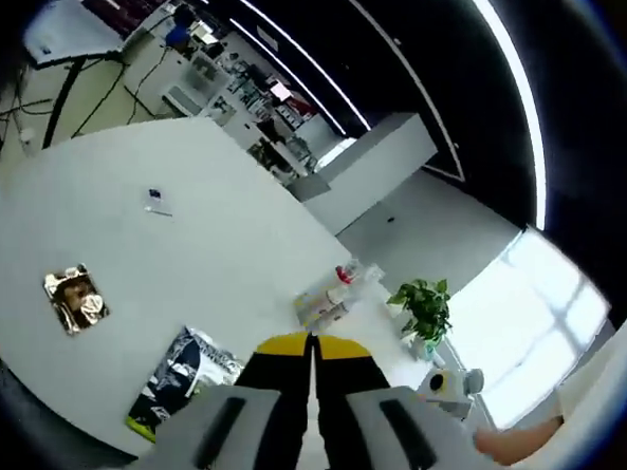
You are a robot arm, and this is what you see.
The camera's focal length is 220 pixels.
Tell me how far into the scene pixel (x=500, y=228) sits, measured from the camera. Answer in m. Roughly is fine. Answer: 2.18 m
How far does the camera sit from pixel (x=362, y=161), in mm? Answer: 2827 mm
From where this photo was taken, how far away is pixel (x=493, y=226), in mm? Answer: 2282 mm
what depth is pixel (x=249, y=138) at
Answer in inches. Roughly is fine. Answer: 84 in
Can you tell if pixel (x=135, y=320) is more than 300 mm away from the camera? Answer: no
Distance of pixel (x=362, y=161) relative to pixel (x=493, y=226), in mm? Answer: 2053 mm
